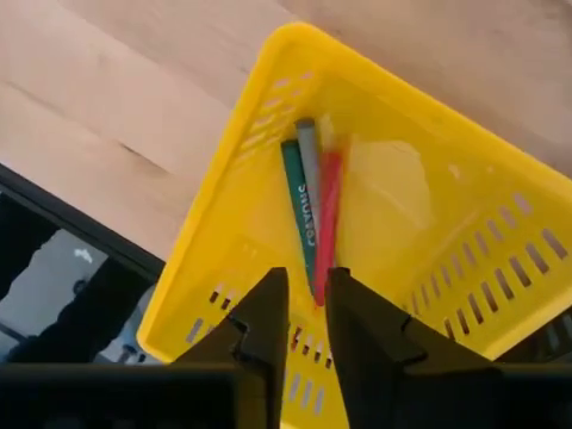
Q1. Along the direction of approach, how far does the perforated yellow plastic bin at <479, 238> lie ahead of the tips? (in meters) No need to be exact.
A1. 0.05 m

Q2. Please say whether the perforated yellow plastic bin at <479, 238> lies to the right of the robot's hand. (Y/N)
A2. Y

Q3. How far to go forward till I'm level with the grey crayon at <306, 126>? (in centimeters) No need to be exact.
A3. 6 cm

